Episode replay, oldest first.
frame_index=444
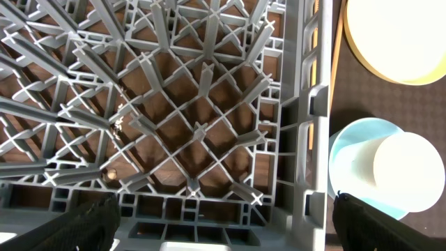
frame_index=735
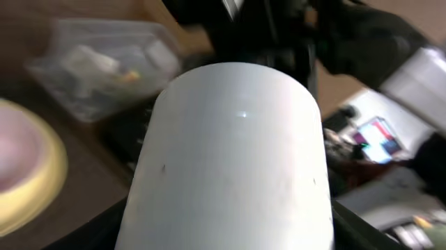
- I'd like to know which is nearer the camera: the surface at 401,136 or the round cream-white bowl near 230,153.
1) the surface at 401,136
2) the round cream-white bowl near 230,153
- 2)
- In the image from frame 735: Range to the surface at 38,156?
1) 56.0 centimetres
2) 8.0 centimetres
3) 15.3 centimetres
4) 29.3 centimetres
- 4)
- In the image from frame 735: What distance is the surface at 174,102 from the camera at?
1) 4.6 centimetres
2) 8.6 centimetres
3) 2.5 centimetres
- 2)
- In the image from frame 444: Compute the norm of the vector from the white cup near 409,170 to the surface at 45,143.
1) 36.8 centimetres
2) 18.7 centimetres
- 1)
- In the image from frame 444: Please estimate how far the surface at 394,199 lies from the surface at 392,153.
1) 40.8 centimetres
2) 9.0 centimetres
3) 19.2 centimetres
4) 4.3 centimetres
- 4)
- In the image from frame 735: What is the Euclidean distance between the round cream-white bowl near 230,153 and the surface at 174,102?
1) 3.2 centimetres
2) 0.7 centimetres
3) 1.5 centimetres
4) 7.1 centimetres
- 1)
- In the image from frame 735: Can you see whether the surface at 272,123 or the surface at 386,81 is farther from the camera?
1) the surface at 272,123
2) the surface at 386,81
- 2)
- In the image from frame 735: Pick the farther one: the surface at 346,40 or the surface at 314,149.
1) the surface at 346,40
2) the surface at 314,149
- 1)
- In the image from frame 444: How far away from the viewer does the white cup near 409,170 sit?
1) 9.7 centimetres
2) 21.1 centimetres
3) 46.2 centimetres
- 2)
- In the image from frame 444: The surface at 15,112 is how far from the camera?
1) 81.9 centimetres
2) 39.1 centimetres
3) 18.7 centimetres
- 3)
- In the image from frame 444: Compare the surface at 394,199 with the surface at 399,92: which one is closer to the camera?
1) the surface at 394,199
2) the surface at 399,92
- 1)
